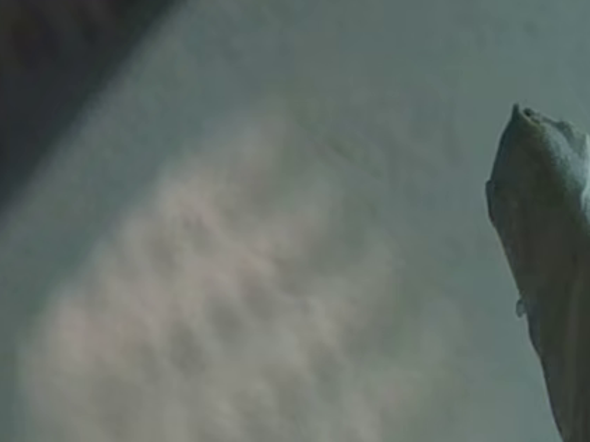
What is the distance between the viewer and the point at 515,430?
0.250m

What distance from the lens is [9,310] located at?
278 millimetres

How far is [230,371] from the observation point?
26.5 cm

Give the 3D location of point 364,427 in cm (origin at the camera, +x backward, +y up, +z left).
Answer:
(-25.9, -5.7, -1.7)

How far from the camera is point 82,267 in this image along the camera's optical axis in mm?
268

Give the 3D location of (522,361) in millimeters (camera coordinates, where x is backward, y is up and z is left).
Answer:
(-246, -36, -56)

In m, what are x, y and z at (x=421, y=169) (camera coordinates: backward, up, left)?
(-0.240, 0.013, -0.031)

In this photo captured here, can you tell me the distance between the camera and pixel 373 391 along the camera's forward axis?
0.839 feet

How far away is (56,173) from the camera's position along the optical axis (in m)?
0.263

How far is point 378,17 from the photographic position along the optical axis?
23.3 centimetres

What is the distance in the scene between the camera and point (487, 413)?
0.251 metres

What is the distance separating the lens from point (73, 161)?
26.1 cm

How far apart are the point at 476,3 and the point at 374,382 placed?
0.103m

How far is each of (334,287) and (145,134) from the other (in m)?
0.068

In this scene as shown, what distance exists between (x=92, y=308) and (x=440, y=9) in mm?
132
